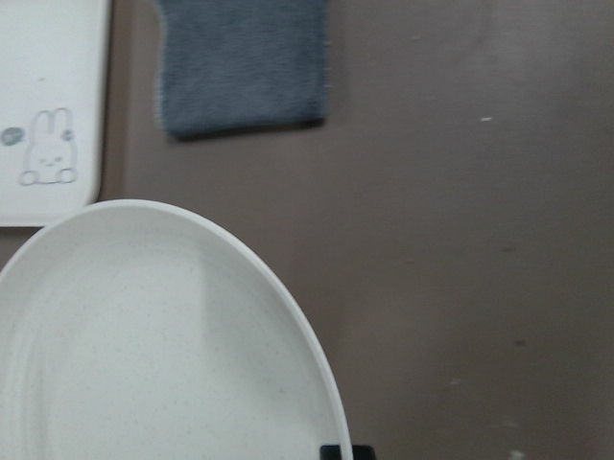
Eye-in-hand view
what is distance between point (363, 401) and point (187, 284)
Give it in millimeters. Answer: 141
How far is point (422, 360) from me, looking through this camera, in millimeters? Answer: 254
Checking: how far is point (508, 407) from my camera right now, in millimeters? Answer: 236
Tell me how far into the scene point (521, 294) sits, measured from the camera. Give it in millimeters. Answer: 241
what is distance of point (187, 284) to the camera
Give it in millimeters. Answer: 179
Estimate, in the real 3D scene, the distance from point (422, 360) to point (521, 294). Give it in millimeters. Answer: 65
